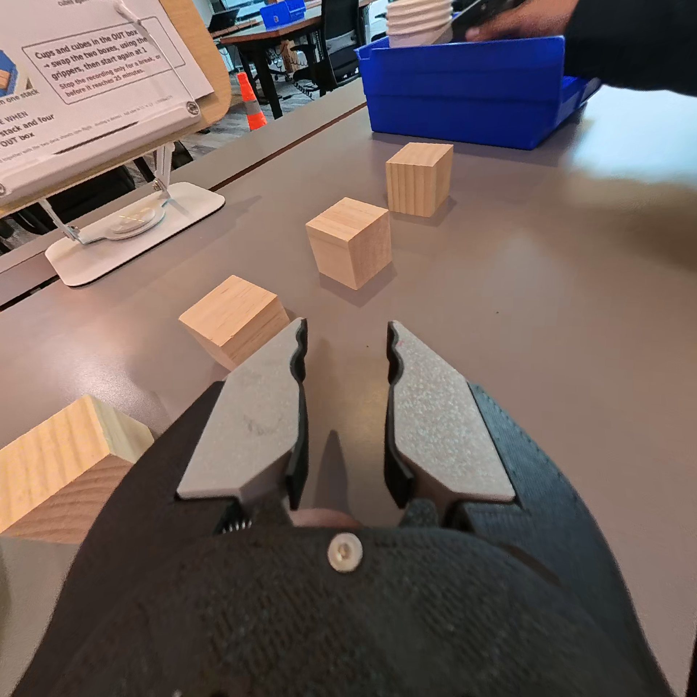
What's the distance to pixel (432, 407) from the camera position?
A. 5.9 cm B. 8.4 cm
B
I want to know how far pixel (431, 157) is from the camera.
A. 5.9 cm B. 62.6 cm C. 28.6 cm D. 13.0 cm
C
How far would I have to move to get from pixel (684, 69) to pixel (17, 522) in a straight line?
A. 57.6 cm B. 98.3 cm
A
